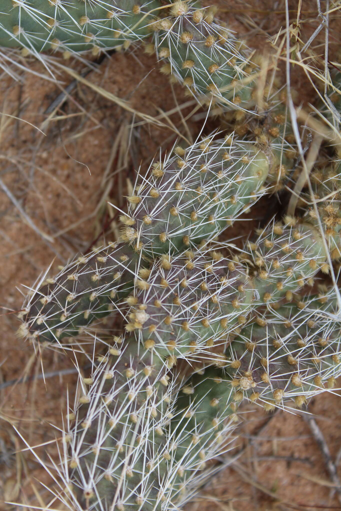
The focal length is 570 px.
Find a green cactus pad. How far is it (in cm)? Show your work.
Pixel: (204, 56)
Edges: (167, 17), (250, 105)
Apparent size = sqrt((250 - 167)**2 + (105 - 17)**2) = 121 px
Actual size ~ 5.0 cm
Depth = focal length * actual size / apparent size = 570 * 5.0 / 121 = 23.6 cm
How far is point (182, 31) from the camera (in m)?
0.229
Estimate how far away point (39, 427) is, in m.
0.292
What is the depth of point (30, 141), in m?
0.294
